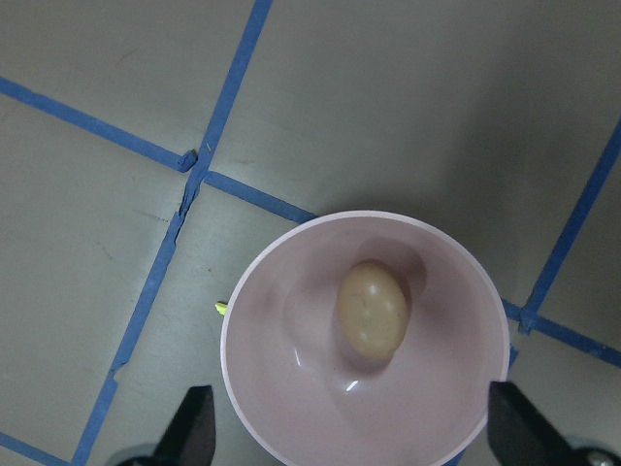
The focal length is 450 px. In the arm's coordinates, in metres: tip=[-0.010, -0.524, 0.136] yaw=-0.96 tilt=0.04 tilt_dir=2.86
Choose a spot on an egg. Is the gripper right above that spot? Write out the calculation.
Egg: pixel (372, 306)
Going straight down, the gripper lands at: (339, 307)
Offset right in the image: about 0.019 m
Offset up in the image: about 0.003 m
Image right, in the arm's axes = (cos(yaw), sin(yaw)) = (cos(-0.96), sin(-0.96)) = (0.574, -0.819)
Image up, in the arm's axes = (-sin(yaw), cos(yaw)) = (0.819, 0.574)
Move = offset right * image right + offset up * image up = 0.019 * (0.574, -0.819) + 0.003 * (0.819, 0.574) = (0.013, -0.014) m
Goal = tip + move = (-0.010, -0.524) + (0.013, -0.014) = (0.003, -0.538) m
Length of the move = sqrt(0.013^2 + (-0.014)^2) = 0.019 m
Lined up (within 0.02 m)? 0.019 < 0.02, so yes
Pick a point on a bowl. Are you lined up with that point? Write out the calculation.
Bowl: pixel (317, 407)
Going straight down, the gripper lands at: (339, 307)
Offset right in the image: about -0.013 m
Offset up in the image: about -0.066 m
Image right, in the arm's axes = (cos(yaw), sin(yaw)) = (cos(-0.96), sin(-0.96)) = (0.574, -0.819)
Image up, in the arm's axes = (-sin(yaw), cos(yaw)) = (0.819, 0.574)
Move = offset right * image right + offset up * image up = -0.013 * (0.574, -0.819) + (-0.066) * (0.819, 0.574) = (-0.062, -0.027) m
Goal = tip + move = (-0.010, -0.524) + (-0.062, -0.027) = (-0.072, -0.551) m
Length of the move = sqrt((-0.062)^2 + (-0.027)^2) = 0.068 m
Lined up (within 0.02 m)? 0.068 >= 0.02, so no
